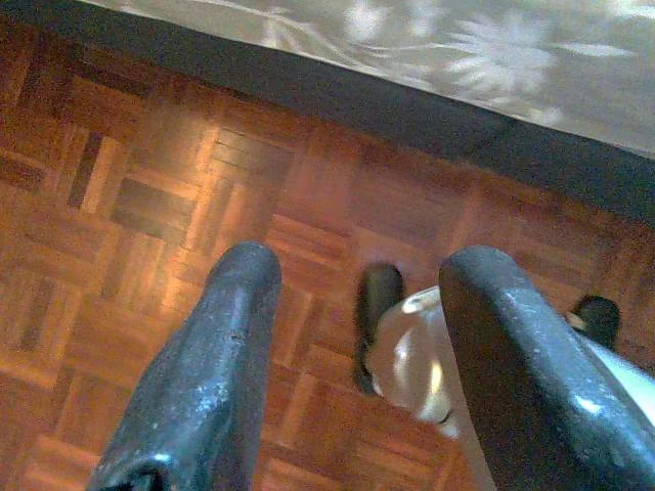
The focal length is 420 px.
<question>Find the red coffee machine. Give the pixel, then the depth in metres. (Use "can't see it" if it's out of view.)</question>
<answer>can't see it</answer>
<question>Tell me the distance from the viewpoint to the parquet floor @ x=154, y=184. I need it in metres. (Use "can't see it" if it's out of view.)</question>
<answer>0.688 meters</answer>
